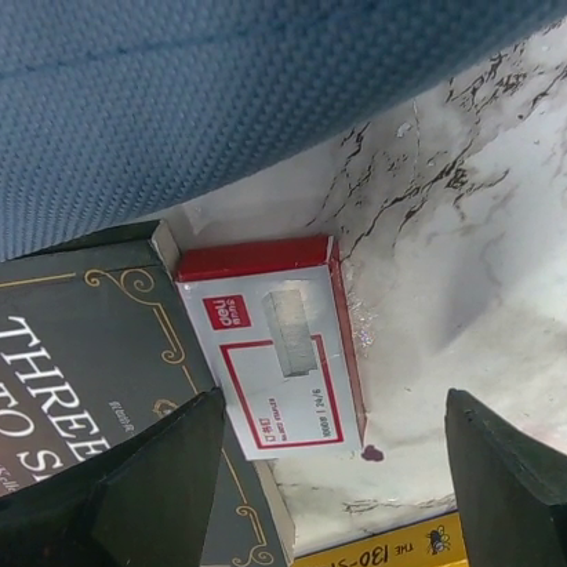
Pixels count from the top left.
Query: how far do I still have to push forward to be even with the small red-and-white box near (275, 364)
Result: Approximately 0.3 in.
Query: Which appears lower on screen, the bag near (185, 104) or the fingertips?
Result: The fingertips.
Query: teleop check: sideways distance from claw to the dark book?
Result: Left 3.2 in.
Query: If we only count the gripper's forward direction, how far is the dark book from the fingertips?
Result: Approximately 0.3 in.
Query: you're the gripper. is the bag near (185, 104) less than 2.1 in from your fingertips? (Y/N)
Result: N.
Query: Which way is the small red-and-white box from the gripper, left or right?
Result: Left.
